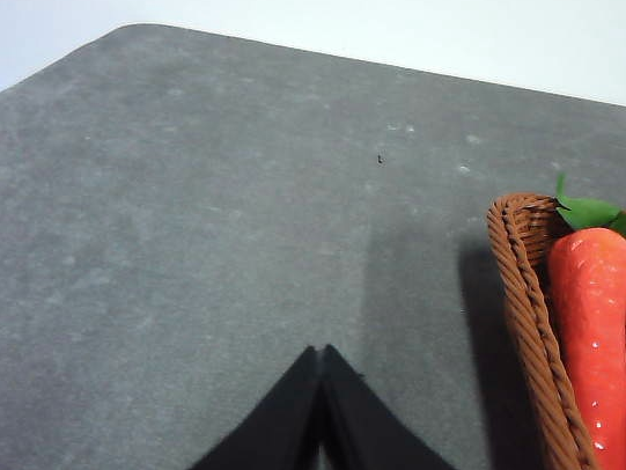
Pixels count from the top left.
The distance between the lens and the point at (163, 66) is 23.6 in.
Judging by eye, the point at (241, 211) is 15.1 in from the camera.
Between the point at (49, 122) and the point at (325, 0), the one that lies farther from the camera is the point at (325, 0).
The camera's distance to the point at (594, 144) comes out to 22.8 in.
